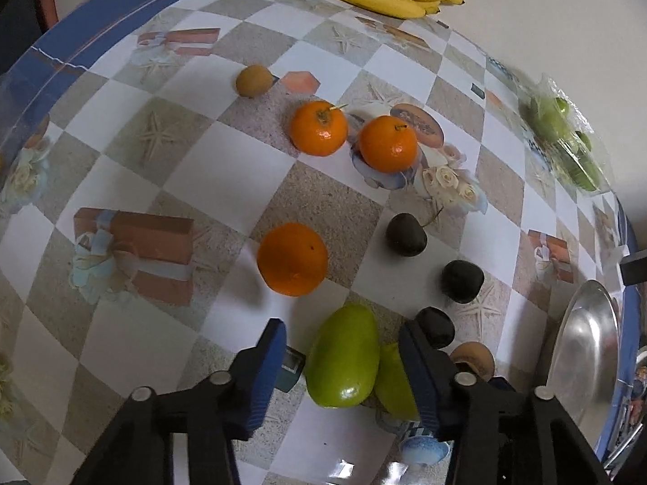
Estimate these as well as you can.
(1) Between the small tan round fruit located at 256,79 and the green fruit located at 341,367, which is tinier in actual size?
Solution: the small tan round fruit
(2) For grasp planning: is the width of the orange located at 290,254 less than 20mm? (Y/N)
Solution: N
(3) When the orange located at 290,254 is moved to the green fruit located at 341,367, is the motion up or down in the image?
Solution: down
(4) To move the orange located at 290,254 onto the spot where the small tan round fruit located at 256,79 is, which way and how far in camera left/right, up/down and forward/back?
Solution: left: 35mm; up: 121mm; forward: 31mm
